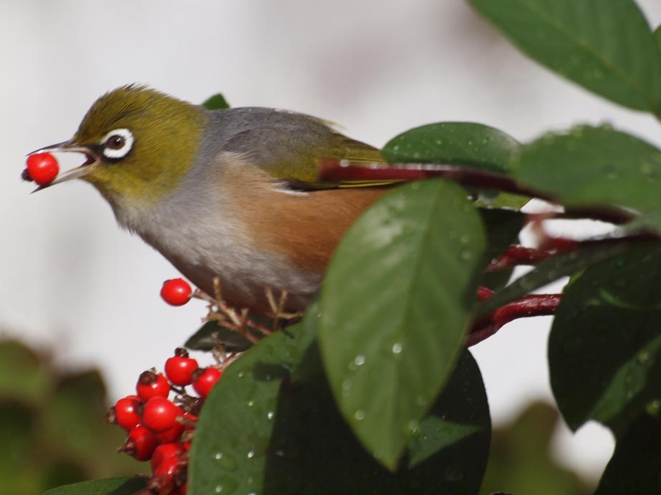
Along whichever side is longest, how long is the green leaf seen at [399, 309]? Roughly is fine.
2 inches
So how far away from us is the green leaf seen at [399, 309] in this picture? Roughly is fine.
10 inches
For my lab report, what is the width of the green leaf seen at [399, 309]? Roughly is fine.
1 inch
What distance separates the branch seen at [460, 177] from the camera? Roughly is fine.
11 inches
